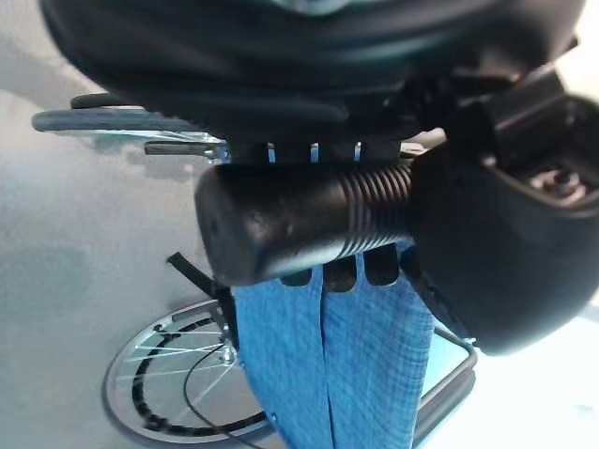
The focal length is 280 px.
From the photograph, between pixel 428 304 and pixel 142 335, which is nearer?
pixel 428 304

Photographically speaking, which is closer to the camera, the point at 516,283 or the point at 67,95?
the point at 516,283

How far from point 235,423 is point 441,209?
58.3 centimetres

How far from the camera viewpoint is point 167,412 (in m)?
0.537

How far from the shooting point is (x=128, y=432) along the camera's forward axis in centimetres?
49.8

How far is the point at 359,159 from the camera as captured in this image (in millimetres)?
95

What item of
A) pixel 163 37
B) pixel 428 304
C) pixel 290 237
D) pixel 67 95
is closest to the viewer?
pixel 163 37

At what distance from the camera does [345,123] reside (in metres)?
0.068

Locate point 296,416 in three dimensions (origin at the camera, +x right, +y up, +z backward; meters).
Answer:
(-0.004, -0.255, -0.372)

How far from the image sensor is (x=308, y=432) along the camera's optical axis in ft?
1.153

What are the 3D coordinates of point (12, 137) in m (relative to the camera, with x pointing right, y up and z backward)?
(-0.544, 0.164, -0.567)

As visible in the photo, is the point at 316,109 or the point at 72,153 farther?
the point at 72,153

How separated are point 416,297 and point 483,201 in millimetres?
139

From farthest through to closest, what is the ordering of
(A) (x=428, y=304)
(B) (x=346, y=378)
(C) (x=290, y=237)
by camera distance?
(B) (x=346, y=378)
(A) (x=428, y=304)
(C) (x=290, y=237)

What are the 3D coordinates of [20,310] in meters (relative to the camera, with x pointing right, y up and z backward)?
(-0.587, -0.182, -0.618)

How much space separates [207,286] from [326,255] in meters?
0.789

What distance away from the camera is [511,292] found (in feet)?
0.203

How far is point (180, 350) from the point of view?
2.250 feet

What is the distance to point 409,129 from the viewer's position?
2.84 inches

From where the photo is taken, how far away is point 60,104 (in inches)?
23.70

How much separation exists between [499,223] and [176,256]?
84.4 cm

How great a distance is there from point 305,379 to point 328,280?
0.831 ft

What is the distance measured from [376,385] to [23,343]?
0.781 metres
